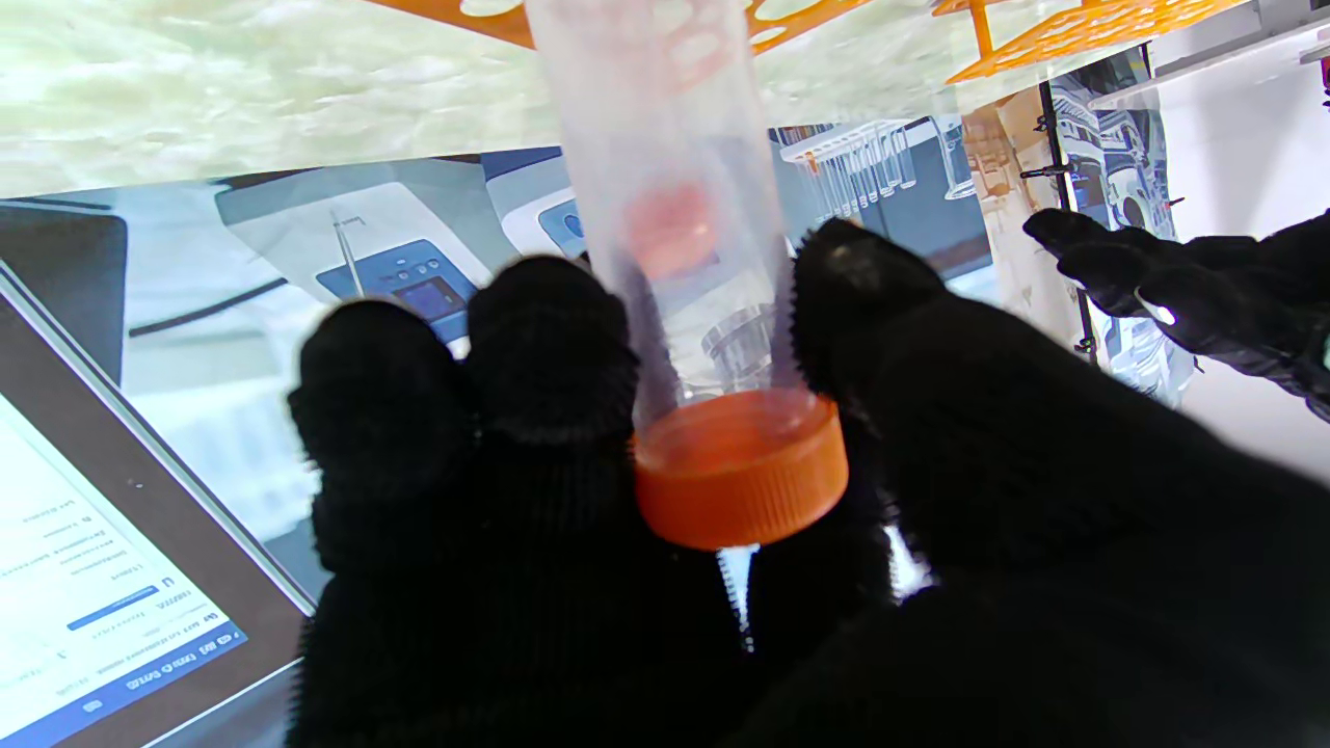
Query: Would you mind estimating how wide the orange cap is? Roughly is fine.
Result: 1 inch
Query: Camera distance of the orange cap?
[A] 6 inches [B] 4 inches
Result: [B]
